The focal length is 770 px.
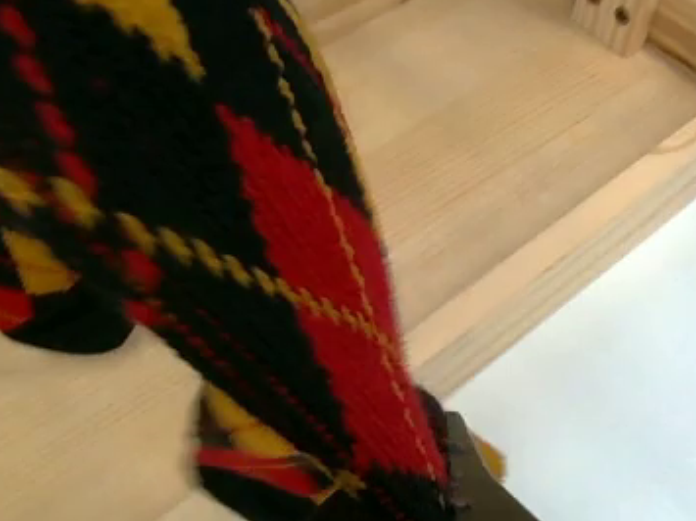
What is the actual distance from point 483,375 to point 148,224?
0.292 m

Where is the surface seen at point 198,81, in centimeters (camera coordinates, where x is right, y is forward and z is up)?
(-1.3, 7.3, 1.6)

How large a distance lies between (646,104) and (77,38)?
0.426 meters

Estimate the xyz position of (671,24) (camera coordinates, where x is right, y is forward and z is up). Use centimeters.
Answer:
(18.9, 44.3, 13.8)

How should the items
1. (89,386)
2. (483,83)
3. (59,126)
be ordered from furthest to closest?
(483,83)
(89,386)
(59,126)

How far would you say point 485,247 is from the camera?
38.8cm

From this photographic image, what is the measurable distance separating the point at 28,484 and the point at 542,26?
0.385 m

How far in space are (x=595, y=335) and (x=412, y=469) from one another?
0.957 ft

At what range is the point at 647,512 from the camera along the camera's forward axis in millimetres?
307

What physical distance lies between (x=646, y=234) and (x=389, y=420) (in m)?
0.333

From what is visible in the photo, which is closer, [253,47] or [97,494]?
[253,47]

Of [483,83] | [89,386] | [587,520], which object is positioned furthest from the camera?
[483,83]

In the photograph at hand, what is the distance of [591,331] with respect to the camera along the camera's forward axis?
1.181 ft

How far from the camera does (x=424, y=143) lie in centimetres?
43.2

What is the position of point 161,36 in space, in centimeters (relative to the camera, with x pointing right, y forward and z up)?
(-1.6, 7.1, 1.9)

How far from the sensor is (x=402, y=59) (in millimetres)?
472

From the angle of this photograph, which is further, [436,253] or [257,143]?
[436,253]

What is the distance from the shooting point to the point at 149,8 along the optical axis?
0.070m

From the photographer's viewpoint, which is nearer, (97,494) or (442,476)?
(442,476)

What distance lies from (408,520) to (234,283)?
0.035m

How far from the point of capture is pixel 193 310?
0.082 metres

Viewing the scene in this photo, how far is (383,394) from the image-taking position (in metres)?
0.086

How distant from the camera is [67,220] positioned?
7.8 centimetres
